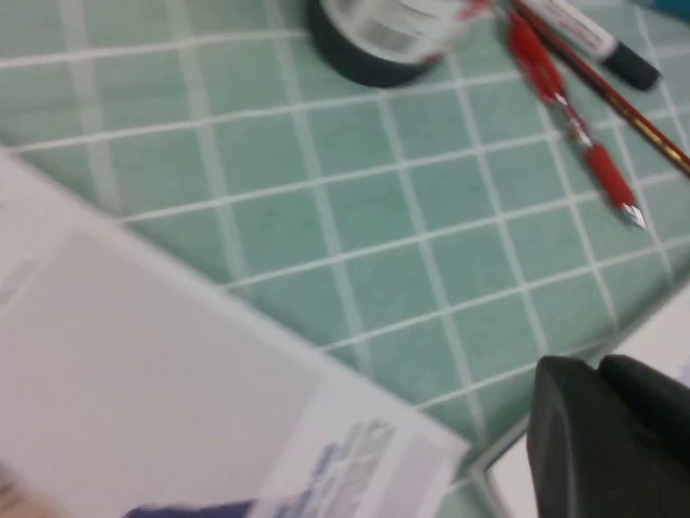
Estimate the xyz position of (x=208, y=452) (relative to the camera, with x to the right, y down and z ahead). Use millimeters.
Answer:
(-52, 74, 263)

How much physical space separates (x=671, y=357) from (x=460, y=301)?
120 millimetres

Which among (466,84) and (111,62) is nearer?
(111,62)

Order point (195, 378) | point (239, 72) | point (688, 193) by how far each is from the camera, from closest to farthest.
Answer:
point (195, 378)
point (239, 72)
point (688, 193)

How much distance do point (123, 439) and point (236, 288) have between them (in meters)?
0.075

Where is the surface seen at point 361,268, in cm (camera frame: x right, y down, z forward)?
(1.1, 0.0, 30.3)

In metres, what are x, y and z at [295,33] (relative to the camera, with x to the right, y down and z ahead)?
(-0.021, -0.115, 0.323)

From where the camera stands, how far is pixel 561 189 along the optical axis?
348mm

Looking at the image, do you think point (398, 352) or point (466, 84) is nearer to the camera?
point (398, 352)

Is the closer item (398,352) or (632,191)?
(398,352)

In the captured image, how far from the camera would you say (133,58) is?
29.5 centimetres

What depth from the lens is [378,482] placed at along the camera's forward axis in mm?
282

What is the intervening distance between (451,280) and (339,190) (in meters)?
0.069

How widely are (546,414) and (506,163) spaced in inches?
9.87

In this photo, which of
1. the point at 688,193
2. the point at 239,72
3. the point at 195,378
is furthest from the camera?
the point at 688,193

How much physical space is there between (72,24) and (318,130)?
0.117 meters

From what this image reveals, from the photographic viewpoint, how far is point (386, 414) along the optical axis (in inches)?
11.41

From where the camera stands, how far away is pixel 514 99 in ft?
1.157

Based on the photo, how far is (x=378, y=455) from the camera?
28.4 centimetres

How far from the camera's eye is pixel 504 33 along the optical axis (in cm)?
36.2

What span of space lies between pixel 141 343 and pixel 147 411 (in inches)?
1.07

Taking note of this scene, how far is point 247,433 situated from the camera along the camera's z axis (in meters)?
0.270

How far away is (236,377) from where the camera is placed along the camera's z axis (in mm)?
273
